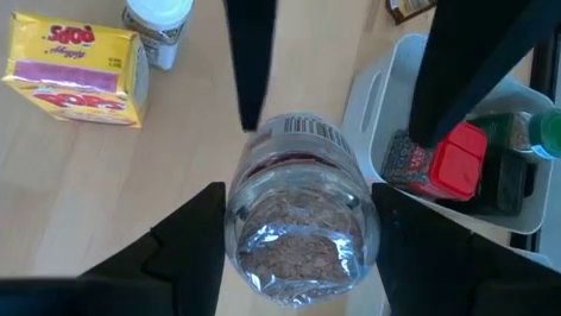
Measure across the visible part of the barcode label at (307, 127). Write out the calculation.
Real span: about 2.1 cm
Endpoints: (284, 120), (346, 141)
Span in the image = sqrt((346 - 284)^2 + (141 - 120)^2) = 65 px
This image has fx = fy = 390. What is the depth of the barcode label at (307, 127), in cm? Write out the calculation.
Distance from the camera = focal length * real span / span in the image = 390 * 2.1 / 65 = 12.6 cm
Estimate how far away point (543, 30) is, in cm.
9.6
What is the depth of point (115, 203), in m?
0.332
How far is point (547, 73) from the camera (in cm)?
47.2
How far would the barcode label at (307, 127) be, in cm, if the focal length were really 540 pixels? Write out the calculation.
Distance from the camera = focal length * real span / span in the image = 540 * 2.1 / 65 = 17.4 cm
